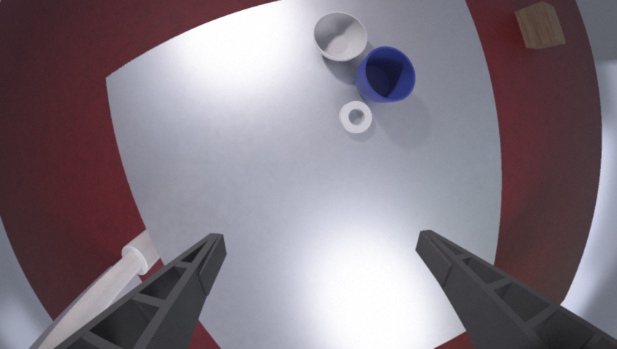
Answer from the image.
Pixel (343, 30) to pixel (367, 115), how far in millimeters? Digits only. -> 180
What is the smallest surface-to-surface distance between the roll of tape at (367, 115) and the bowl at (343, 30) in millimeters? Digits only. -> 77
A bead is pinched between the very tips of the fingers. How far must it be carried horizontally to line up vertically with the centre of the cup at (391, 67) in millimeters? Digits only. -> 206
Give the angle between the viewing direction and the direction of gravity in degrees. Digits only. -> 12
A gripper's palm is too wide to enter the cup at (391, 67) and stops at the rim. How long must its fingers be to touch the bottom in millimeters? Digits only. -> 86
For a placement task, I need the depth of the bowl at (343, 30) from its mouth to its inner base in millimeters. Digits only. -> 45
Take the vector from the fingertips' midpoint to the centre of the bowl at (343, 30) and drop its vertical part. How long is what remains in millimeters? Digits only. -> 233
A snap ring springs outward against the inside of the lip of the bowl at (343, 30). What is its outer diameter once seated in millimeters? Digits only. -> 96
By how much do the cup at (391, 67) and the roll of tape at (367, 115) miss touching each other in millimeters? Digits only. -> 10
